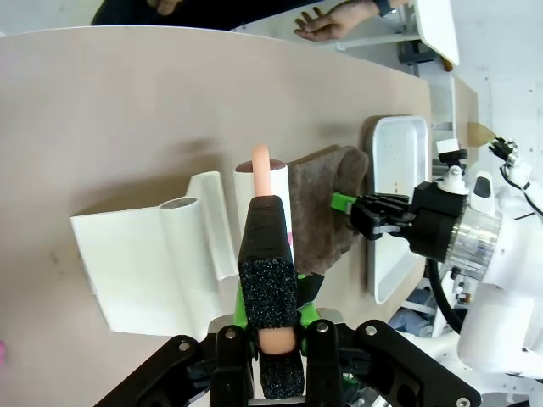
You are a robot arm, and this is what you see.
Check: the handle located at [260, 165] nearer than 40 centimetres to camera? Reply YES or NO. YES
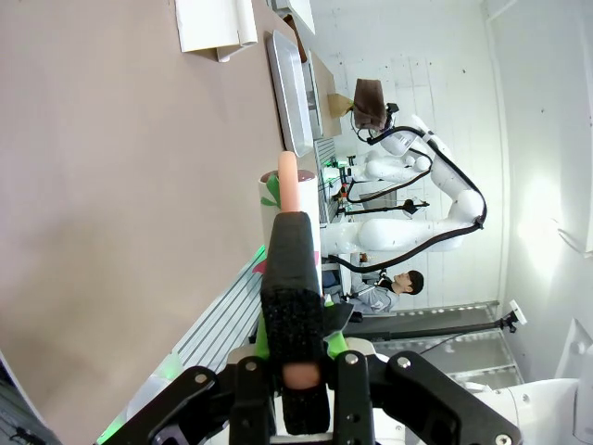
Check: point [448, 92] nearer than 900 centimetres to camera? Reply YES or NO. YES
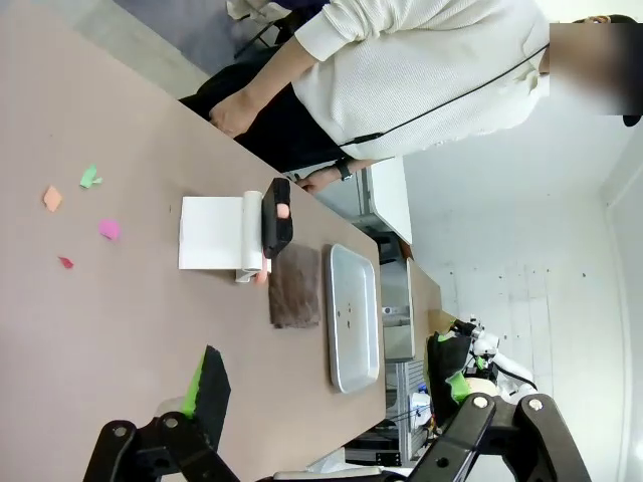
Check: the scraps located at [109, 229] nearer than 70 centimetres to camera? Reply YES or NO. YES
